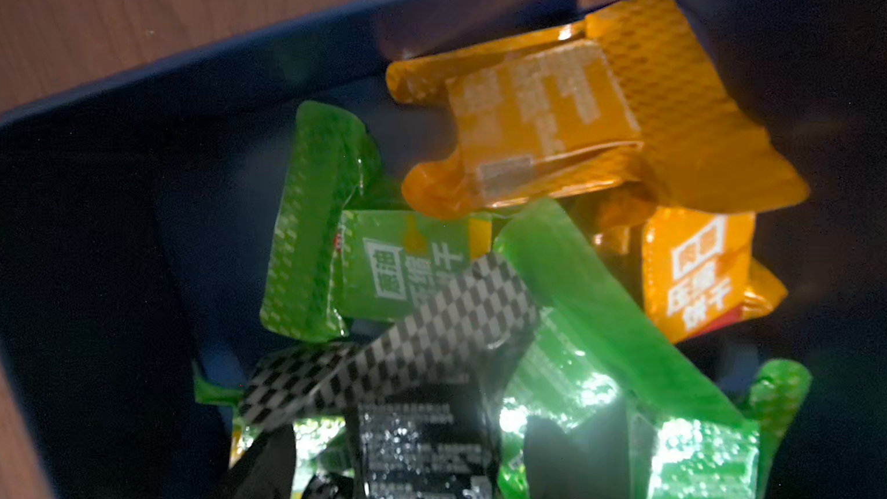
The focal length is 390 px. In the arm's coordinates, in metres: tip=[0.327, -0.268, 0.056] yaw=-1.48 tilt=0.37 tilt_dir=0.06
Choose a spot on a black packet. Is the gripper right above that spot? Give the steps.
Black packet: pixel (424, 481)
Where the gripper would land: (415, 428)
Gap right in the picture: about 0.002 m
Gap up in the picture: about -0.013 m
Picture right, in the arm's axes = (cos(yaw), sin(yaw)) = (cos(-1.48), sin(-1.48)) = (0.091, -0.996)
Picture up, in the arm's axes = (-sin(yaw), cos(yaw)) = (0.996, 0.091)
Move = gap right * picture right + gap up * picture up = 0.002 * (0.091, -0.996) + (-0.013) * (0.996, 0.091) = (-0.013, -0.003) m
New position = tip + move = (0.327, -0.268) + (-0.013, -0.003) = (0.314, -0.271) m
Distance to move = sqrt((-0.013)^2 + (-0.003)^2) = 0.013 m
Lined up (within 0.02 m)? 0.013 < 0.02, so yes
